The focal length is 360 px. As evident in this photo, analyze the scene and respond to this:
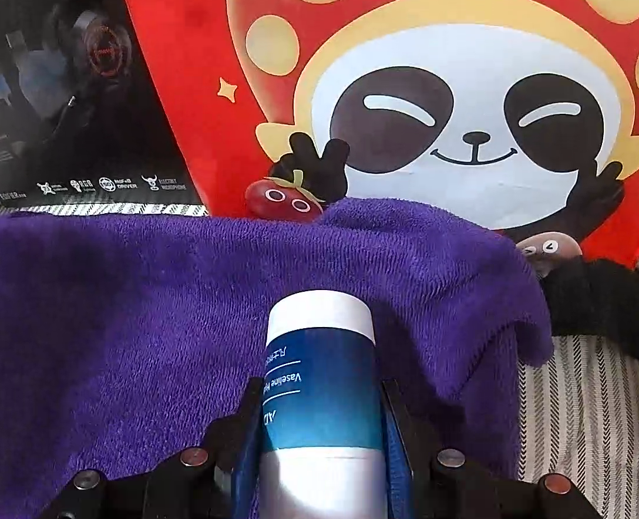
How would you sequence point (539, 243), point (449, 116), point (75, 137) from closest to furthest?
1. point (449, 116)
2. point (539, 243)
3. point (75, 137)

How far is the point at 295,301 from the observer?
0.111m

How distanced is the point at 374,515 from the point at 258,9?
0.141m

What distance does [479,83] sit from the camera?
90 millimetres

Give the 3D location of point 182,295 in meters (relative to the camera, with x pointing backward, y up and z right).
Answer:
(-0.144, -0.014, -0.058)

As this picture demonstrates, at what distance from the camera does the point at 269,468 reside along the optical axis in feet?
0.268

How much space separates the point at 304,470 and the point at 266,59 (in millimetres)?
116

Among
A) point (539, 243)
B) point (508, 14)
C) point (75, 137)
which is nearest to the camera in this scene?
point (508, 14)

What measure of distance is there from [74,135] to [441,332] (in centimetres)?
20.2

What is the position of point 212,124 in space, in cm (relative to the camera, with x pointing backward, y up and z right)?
(-12.4, 5.1, -3.9)

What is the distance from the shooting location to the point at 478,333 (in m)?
0.105

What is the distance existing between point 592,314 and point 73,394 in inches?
8.86

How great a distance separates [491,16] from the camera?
0.240 ft

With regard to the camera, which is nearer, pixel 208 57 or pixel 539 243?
pixel 208 57

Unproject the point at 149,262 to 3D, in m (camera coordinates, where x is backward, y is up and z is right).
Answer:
(-0.140, 0.000, -0.071)

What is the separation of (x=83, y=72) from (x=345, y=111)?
0.403 ft

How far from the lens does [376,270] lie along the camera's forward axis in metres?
0.120

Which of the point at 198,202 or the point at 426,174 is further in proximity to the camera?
the point at 198,202

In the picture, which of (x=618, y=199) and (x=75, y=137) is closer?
(x=618, y=199)

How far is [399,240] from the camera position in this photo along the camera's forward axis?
11.9 centimetres

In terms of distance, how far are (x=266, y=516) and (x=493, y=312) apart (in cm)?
8.9

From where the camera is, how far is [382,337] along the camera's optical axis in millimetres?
127

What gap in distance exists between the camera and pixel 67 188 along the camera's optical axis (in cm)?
19.1
